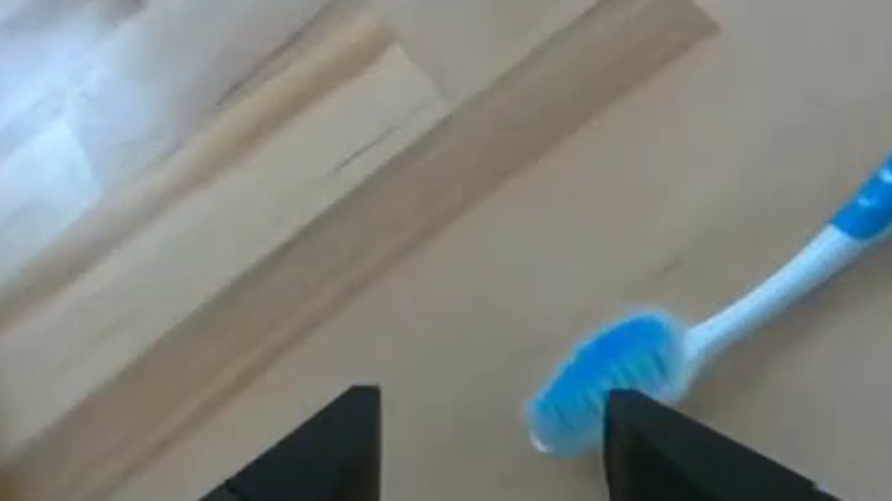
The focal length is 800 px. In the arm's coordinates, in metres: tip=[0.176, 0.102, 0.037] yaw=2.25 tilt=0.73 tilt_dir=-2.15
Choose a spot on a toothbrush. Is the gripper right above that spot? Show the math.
Toothbrush: pixel (645, 357)
Where the gripper would land: (536, 455)
Offset right in the picture ≈ 0.021 m
Offset up in the picture ≈ 0.015 m
Picture right, in the arm's axes = (cos(yaw), sin(yaw)) = (cos(2.25), sin(2.25)) = (-0.628, 0.778)
Picture up, in the arm's axes = (-sin(yaw), cos(yaw)) = (-0.778, -0.628)
Move = offset right · picture right + offset up · picture up = 0.021 · (-0.628, 0.778) + 0.015 · (-0.778, -0.628) = (-0.025, 0.007) m
Target = tip + move = (0.176, 0.102) + (-0.025, 0.007) = (0.151, 0.109) m
Distance to move = √((-0.025)² + 0.007²) = 0.026 m
Lined up (within 0.02 m)? 0.026 ≥ 0.02, so no
